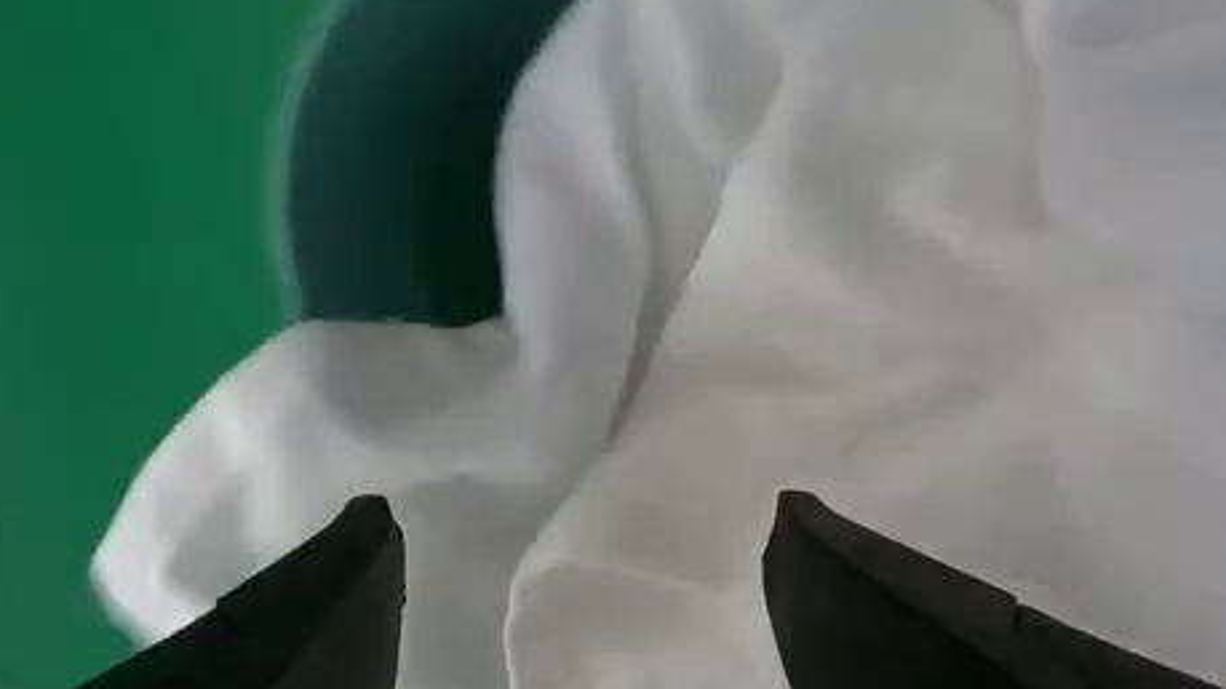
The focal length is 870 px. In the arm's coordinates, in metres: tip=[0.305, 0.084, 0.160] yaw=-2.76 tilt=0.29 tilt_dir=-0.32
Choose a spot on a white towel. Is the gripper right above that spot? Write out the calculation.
White towel: pixel (970, 113)
Spot straight below the gripper: (616, 461)
Error right in the picture ≈ 0.056 m
Error up in the picture ≈ 0.059 m
Picture right, in the arm's axes = (cos(yaw), sin(yaw)) = (cos(-2.76), sin(-2.76)) = (-0.928, -0.372)
Picture up, in the arm's axes = (-sin(yaw), cos(yaw)) = (0.372, -0.928)
Move = error right × picture right + error up × picture up = 0.056 × (-0.928, -0.372) + 0.059 × (0.372, -0.928) = (-0.030, -0.076) m
Goal = tip + move = (0.305, 0.084) + (-0.030, -0.076) = (0.275, 0.008) m
Length of the move = √((-0.030)² + (-0.076)²) = 0.082 m
Lined up (within 0.02 m)? 0.082 ≥ 0.02, so no
